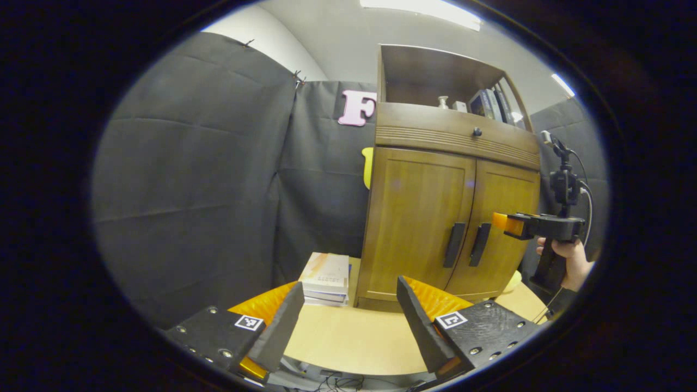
The surface at column 331, row 161 lies at roughly 1126 millimeters from the camera.
From the lens, the surface at column 404, row 295 is about 120 millimeters away.
The Euclidean distance from the surface at column 287, row 224 to the surface at column 305, row 115 measures 889 millimeters.
Between the surface at column 287, row 224 and the surface at column 270, row 305, the one that lies farther from the camera is the surface at column 287, row 224.
As the crow flies, the surface at column 270, row 305 to the surface at column 331, row 161 is 1093 millimeters.
Of the surface at column 429, row 303 and the surface at column 305, row 115, the camera is farther from the surface at column 305, row 115.
